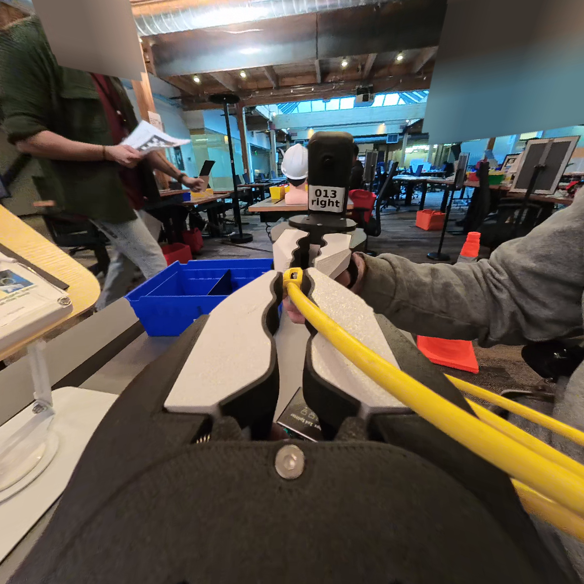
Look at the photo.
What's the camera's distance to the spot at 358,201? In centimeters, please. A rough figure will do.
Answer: 235
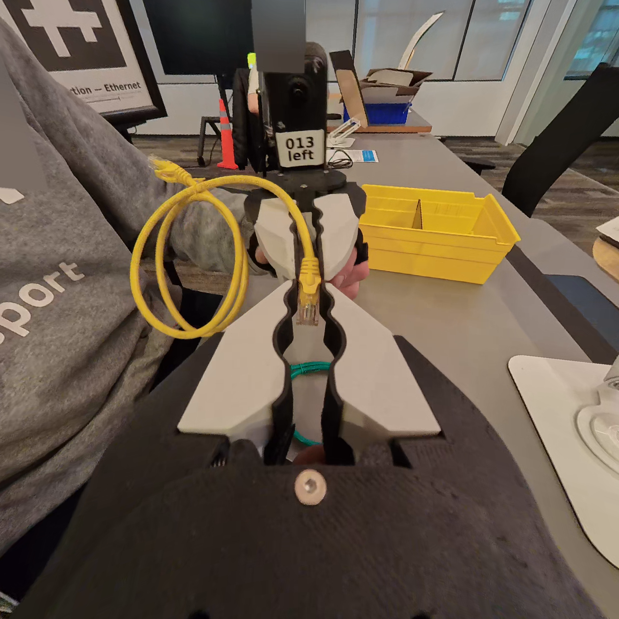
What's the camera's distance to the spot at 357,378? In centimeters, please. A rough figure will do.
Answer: 8
